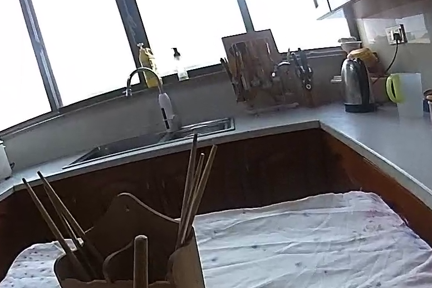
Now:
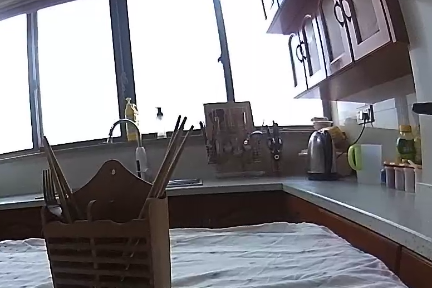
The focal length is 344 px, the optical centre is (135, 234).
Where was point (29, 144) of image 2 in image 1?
[47, 107]
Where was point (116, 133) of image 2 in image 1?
[135, 81]
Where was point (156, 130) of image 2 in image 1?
[175, 71]
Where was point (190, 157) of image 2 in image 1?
[215, 96]
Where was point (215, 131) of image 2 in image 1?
[239, 67]
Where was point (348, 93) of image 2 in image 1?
[375, 11]
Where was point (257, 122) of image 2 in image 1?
[282, 49]
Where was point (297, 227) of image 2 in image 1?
[344, 198]
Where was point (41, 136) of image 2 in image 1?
[57, 96]
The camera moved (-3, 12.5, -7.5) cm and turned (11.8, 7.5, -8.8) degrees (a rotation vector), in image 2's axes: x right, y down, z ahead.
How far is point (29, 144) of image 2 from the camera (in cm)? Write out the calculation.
Match in image 1: (47, 107)
Lens distortion: too large to triangulate
Depth by eye ≈ 227.3 cm
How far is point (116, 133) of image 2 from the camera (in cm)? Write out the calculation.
Match in image 1: (135, 81)
Lens distortion: too large to triangulate
Depth by eye ≈ 209.4 cm
